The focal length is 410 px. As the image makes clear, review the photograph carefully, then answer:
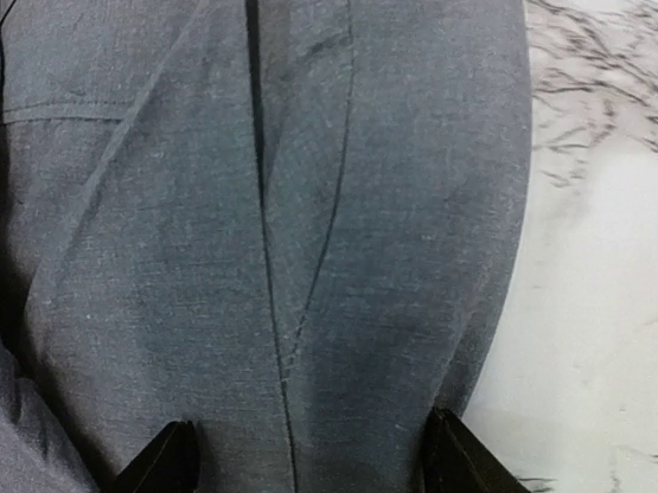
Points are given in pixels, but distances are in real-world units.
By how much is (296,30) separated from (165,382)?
106 mm

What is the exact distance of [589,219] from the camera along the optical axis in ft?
0.325

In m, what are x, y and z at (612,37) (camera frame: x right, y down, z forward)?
(0.096, -0.068, 0.101)

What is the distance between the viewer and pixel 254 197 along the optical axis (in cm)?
10.4

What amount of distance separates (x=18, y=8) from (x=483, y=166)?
0.637 ft

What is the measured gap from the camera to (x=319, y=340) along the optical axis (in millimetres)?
100

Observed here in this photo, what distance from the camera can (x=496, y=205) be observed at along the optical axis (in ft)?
0.328

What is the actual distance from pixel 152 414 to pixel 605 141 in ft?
0.501

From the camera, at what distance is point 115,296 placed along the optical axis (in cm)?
10.4

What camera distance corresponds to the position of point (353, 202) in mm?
102

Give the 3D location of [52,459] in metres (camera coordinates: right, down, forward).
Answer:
(-0.086, 0.069, 0.097)

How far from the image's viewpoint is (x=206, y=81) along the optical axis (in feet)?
0.351

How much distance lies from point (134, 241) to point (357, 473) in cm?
8.8

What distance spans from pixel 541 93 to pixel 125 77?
0.417 feet

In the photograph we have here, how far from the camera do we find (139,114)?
0.108 metres

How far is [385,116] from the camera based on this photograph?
0.103 meters

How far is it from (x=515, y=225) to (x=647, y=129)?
0.198 feet

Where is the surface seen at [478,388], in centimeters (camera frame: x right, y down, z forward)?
(4.0, 3.7, 9.9)
